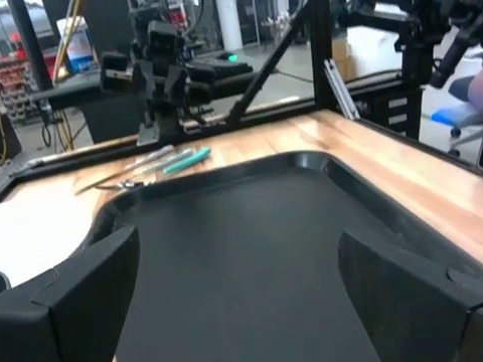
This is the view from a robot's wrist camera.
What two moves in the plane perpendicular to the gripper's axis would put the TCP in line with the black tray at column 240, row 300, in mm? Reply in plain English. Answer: Go 18 mm right and 143 mm down.
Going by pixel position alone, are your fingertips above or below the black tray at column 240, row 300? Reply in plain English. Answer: In the photo, the fingertips are above the black tray at column 240, row 300.
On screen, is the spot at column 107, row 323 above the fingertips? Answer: No.
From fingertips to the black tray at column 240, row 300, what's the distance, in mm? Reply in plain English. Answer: Roughly 204 mm.
